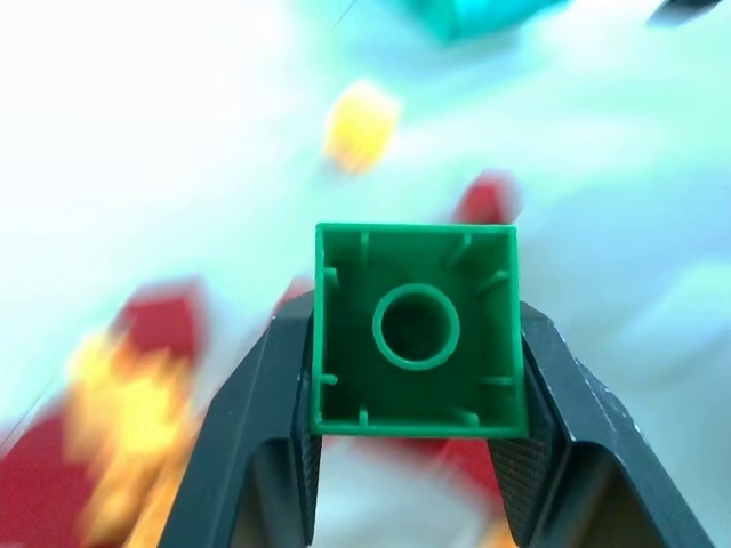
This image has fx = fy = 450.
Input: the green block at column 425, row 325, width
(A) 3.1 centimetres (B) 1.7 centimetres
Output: (A)
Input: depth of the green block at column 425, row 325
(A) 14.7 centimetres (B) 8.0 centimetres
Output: (B)
